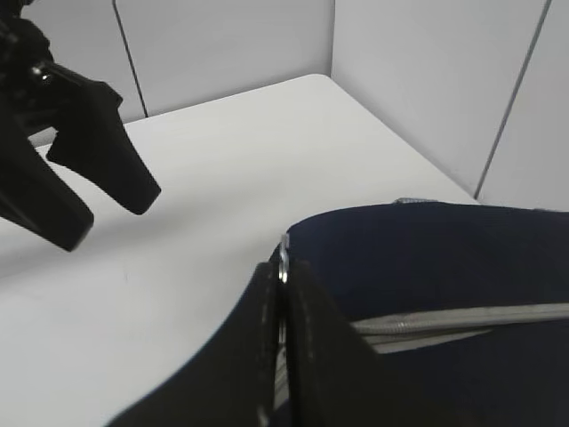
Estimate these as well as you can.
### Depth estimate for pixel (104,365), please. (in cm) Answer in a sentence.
Pixel (104,365) lies at roughly 41.7 cm from the camera.

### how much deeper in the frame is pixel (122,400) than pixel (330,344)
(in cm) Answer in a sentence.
Pixel (122,400) is more remote from the camera than pixel (330,344) by 31.4 cm.

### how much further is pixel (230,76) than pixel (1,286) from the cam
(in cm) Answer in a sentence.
Subtracting the depth of pixel (1,286) from that of pixel (230,76) gives 27.6 cm.

